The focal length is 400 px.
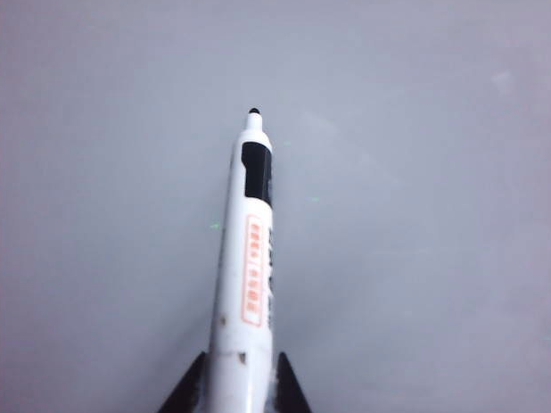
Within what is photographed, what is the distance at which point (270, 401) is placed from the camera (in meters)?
0.079

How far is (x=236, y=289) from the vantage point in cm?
9.3

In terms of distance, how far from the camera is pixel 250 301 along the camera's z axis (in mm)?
91

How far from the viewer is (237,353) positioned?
3.25 inches

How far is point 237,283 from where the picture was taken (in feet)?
0.308
